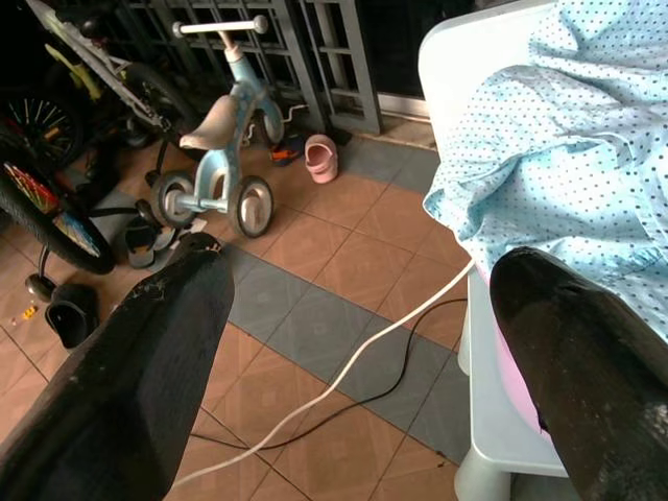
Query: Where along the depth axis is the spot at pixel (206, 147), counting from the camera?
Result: 109 cm
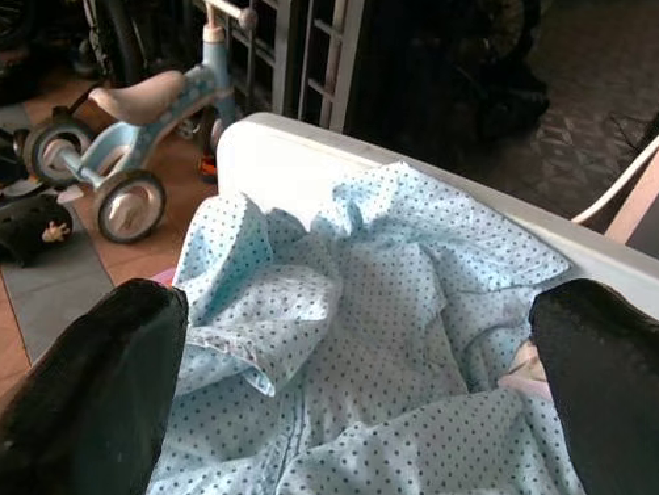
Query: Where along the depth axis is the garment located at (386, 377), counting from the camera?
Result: 28 cm
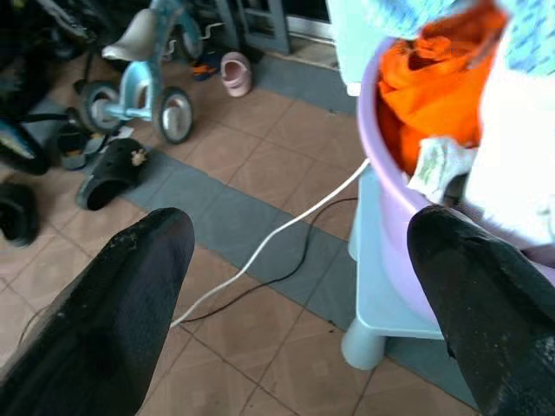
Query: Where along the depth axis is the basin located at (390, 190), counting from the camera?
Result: 25 cm
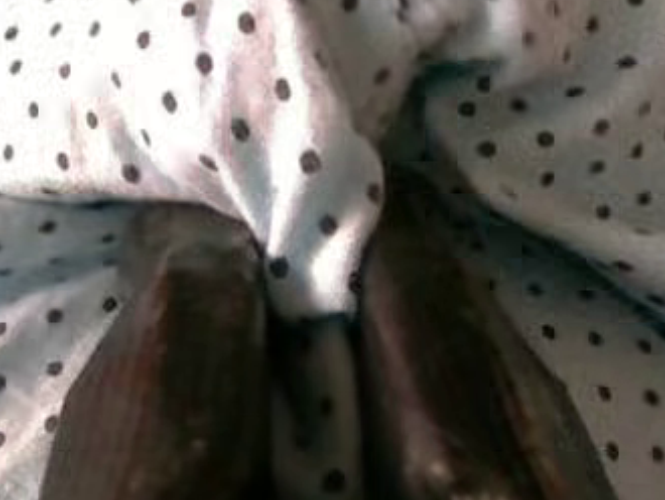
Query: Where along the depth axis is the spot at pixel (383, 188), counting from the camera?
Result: 8 cm
